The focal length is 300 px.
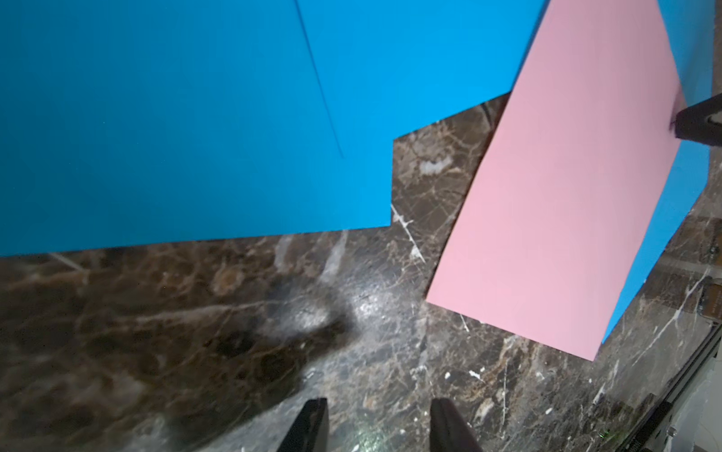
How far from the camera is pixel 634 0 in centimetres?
15.2

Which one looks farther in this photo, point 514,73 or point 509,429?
point 509,429

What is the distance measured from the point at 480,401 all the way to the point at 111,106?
18.6 centimetres

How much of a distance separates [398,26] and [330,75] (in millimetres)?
28

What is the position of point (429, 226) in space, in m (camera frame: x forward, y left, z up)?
(0.117, -0.027, 0.000)

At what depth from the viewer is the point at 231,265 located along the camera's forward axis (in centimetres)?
8.7

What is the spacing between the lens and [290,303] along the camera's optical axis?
0.097m

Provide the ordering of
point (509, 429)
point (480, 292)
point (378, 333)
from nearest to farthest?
point (378, 333), point (480, 292), point (509, 429)

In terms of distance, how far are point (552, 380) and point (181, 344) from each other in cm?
21.8

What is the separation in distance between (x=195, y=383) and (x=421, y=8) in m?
0.127

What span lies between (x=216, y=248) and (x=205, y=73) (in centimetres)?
4.1

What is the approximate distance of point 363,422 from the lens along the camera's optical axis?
4.74 inches

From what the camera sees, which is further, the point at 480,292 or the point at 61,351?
the point at 480,292

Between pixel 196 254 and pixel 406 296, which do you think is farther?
pixel 406 296

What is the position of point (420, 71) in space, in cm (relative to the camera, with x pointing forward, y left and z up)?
(10.3, -2.0, 4.8)

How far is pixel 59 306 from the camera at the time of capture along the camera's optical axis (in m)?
0.071

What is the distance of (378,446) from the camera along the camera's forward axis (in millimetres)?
126

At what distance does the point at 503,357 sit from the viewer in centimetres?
15.9

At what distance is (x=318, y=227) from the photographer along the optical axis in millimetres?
96

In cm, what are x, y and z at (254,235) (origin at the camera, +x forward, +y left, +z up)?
(8.8, 3.0, -0.3)

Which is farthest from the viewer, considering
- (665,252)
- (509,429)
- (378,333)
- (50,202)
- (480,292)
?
(665,252)

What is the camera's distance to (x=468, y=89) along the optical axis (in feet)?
0.373

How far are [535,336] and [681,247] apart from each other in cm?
22.4
